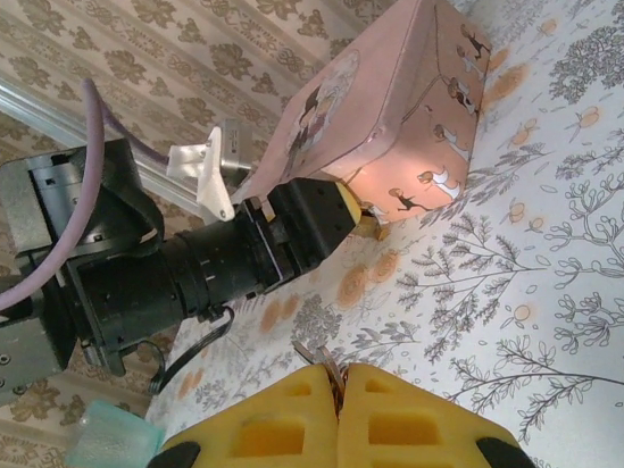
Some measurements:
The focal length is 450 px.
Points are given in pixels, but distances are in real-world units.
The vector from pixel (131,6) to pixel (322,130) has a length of 48 centimeters.
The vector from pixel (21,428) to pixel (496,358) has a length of 74 centimeters.
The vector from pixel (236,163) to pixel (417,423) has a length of 28 centimeters.
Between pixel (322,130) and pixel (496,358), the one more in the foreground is pixel (496,358).
